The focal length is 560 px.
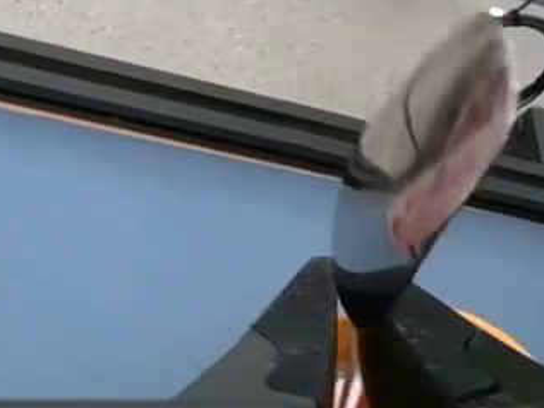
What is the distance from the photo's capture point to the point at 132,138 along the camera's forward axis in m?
0.21

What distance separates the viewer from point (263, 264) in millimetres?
210

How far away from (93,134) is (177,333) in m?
0.08

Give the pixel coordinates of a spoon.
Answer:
[441, 115]

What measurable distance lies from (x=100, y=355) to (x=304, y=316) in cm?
13.4

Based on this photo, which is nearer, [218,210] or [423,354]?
[423,354]

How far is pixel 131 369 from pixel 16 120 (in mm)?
100

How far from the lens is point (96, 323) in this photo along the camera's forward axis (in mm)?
192

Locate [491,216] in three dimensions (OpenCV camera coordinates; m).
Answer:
(0.095, 0.006, 0.237)

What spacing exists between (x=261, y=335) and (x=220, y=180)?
5.94 inches

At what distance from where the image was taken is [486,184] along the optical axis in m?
0.22

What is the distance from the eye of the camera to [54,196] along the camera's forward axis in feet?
0.67

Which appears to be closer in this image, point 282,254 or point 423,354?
point 423,354

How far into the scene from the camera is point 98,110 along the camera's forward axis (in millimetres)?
207

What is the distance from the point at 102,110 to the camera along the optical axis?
20.6cm

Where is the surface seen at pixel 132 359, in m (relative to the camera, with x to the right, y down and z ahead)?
(-0.047, 0.053, 0.191)

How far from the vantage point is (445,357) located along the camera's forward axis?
0.214ft
